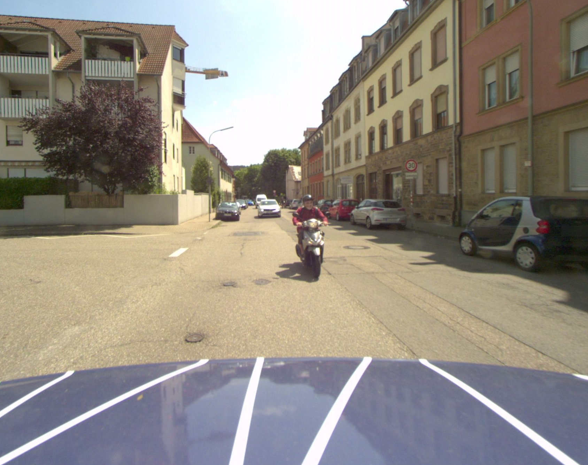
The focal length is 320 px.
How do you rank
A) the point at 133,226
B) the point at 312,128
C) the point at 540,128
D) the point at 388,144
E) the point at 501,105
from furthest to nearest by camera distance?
the point at 312,128
the point at 388,144
the point at 133,226
the point at 501,105
the point at 540,128

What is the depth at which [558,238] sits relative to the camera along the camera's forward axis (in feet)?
22.0

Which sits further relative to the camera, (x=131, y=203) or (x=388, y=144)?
(x=388, y=144)

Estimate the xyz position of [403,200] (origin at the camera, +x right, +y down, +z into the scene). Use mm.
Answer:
(6821, -2111, 20901)

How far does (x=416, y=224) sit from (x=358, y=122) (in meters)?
13.7

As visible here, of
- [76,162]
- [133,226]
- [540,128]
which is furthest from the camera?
[133,226]

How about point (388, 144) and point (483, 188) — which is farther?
point (388, 144)

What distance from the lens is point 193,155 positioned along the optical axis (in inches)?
1703

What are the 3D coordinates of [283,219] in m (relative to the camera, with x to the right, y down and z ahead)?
(-0.94, -1.05, 23.64)

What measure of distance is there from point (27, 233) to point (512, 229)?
699 inches

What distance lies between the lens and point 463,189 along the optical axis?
1519cm

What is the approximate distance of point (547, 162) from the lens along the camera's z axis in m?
11.0

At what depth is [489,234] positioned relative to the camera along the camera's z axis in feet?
26.0

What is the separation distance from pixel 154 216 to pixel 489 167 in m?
16.1

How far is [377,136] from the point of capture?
24385 mm

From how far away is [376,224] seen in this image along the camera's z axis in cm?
1525

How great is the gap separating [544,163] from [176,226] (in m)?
15.9

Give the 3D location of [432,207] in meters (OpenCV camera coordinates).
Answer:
(7.22, -1.43, 17.65)

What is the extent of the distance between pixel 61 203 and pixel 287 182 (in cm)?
6330

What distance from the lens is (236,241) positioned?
1205cm

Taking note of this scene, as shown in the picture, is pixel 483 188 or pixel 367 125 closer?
pixel 483 188

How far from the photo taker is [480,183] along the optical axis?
1411 cm

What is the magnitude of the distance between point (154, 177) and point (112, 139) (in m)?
2.86
